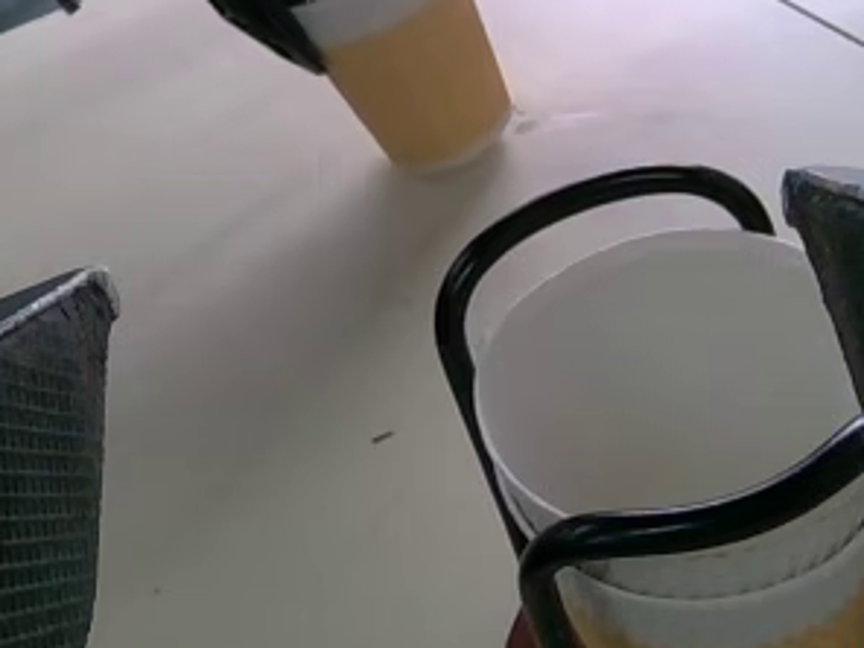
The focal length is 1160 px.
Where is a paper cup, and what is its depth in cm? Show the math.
Location: (401, 36)
Edge pixels: (327, 75), (476, 16)
Size in the image = sqrt((476 - 327)^2 + (75 - 16)^2) = 160 px
Physical size: about 5.9 cm
Distance = focal length * physical size / size in the image = 1160 * 5.9 / 160 = 42.8 cm
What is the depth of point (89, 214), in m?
0.477
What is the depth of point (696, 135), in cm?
41.3
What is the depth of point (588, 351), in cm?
20.5
